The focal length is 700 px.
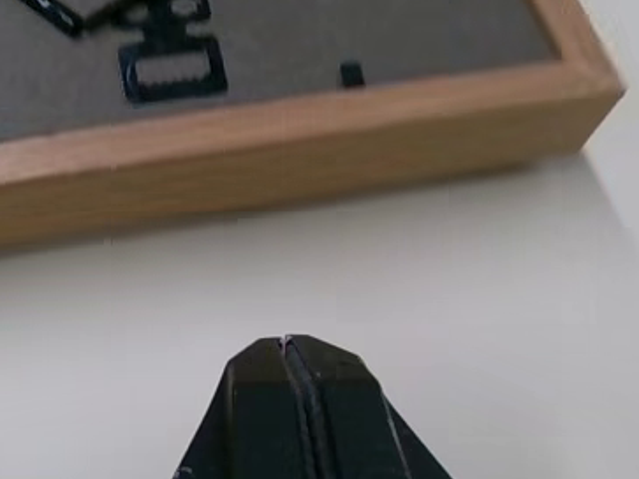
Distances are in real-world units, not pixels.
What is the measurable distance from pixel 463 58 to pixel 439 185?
0.027 metres

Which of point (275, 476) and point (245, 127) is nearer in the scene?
point (275, 476)

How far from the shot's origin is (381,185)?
0.490ft

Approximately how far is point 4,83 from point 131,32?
0.088 feet

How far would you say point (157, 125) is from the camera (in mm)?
126

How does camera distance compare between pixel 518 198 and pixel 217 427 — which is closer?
pixel 217 427

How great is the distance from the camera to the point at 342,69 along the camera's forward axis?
0.453 ft

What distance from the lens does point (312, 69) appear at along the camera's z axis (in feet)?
0.450

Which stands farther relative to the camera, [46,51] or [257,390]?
[46,51]

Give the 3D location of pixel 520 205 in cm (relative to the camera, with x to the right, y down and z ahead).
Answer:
(4.2, -0.7, 15.6)

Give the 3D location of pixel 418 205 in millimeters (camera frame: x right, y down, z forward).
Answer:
(20, -7, 152)

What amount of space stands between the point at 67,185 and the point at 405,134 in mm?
64

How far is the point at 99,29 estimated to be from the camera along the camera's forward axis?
0.136 metres

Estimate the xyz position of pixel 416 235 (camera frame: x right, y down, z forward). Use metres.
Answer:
(0.020, -0.001, 0.149)

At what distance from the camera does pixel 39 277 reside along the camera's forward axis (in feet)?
0.433

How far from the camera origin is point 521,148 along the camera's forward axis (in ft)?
0.495

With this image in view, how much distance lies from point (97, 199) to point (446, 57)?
0.238 feet

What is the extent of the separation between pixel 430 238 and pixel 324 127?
0.035 m

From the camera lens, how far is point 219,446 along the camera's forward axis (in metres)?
0.070

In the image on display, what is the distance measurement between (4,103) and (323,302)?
0.235 ft

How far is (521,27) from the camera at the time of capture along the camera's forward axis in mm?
149
